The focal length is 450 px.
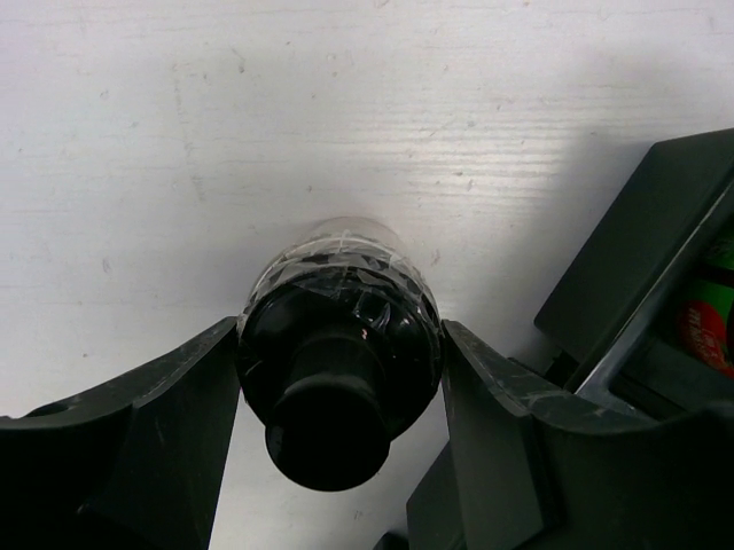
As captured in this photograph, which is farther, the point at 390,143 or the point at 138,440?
the point at 390,143

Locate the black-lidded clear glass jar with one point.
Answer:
(338,309)

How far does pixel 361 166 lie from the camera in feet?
0.702

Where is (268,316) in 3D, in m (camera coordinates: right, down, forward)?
(-0.023, 0.010, 0.118)

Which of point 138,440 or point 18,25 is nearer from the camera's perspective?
point 138,440

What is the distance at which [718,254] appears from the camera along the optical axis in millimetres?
145

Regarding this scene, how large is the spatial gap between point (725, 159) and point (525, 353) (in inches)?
4.65

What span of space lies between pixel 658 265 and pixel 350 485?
119 millimetres

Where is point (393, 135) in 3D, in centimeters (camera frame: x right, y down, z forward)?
(1.7, -6.7, 21.1)

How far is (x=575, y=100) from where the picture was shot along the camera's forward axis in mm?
204

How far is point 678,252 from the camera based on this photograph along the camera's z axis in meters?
0.140

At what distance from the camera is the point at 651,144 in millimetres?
206

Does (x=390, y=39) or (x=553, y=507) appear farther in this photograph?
(x=390, y=39)

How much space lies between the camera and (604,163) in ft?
0.684

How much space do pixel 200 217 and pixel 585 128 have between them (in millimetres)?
188

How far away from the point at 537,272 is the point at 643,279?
0.073 metres

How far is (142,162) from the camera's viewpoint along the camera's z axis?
218 millimetres

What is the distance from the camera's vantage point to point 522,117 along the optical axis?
0.677 ft
